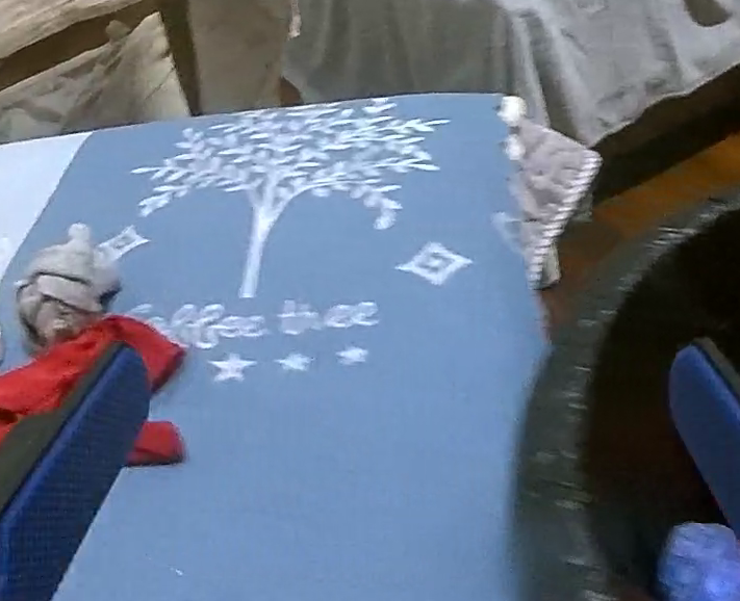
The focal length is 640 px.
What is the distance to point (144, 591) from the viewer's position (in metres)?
0.215

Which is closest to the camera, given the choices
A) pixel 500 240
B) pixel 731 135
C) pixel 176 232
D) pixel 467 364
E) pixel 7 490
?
pixel 7 490

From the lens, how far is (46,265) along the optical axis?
0.943ft

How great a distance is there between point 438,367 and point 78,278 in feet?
0.577

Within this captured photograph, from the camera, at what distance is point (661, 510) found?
269 millimetres

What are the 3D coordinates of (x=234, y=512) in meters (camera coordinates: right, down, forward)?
(-0.053, 0.084, 0.238)

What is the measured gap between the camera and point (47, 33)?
0.637m

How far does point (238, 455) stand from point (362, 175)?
0.649 ft

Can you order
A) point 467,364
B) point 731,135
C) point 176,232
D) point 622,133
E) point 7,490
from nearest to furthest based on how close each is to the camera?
point 7,490
point 467,364
point 176,232
point 622,133
point 731,135

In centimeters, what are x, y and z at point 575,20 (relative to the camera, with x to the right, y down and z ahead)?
(28.9, -38.7, 80.1)

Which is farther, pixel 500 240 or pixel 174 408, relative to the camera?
pixel 500 240

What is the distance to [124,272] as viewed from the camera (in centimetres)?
35.0

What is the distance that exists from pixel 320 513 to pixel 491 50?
2.326 feet

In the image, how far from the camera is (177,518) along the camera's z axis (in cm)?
23.7

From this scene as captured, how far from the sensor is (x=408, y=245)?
0.332m

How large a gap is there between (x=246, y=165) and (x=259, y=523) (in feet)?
0.821

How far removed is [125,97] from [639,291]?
172.9 centimetres

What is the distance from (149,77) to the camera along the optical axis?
1.742m

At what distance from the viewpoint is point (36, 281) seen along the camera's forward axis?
28.7cm

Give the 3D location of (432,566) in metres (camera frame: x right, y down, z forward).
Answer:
(0.020, 0.095, 0.211)

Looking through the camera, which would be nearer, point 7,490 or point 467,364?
point 7,490

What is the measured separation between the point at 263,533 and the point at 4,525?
170mm
